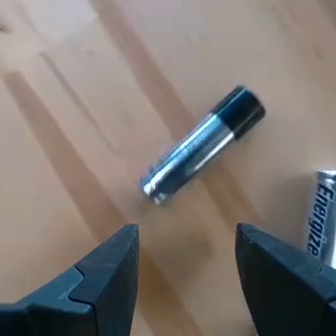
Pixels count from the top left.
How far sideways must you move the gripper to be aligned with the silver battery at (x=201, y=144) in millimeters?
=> 3 millimetres right to line up with the silver battery at (x=201, y=144).
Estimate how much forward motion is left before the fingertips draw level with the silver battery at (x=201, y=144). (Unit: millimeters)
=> Approximately 8 millimetres.
